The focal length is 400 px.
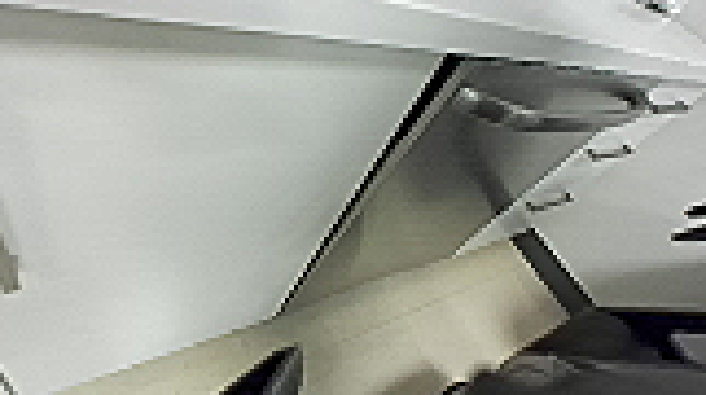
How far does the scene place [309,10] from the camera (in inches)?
10.67

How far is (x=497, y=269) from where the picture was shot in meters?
1.52

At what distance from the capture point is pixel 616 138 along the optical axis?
1.05 meters

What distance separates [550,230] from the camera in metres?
1.51

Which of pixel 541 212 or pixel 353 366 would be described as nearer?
pixel 353 366

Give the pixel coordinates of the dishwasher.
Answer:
(449, 199)

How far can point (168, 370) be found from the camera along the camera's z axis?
2.844 ft

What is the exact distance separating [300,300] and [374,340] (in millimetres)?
306

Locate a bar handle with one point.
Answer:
(537, 111)

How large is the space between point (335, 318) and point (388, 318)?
17.0 cm

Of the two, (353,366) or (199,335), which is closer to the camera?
(199,335)

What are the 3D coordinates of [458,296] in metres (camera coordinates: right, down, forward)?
(0.357, 0.335, 1.354)

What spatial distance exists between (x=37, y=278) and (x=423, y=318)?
3.314ft

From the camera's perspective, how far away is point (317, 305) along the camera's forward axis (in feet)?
3.65

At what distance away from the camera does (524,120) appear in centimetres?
49.8

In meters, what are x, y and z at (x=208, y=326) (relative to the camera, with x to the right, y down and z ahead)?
(-0.292, 0.261, 0.807)

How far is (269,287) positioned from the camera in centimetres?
79.7

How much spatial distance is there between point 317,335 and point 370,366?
6.40 inches
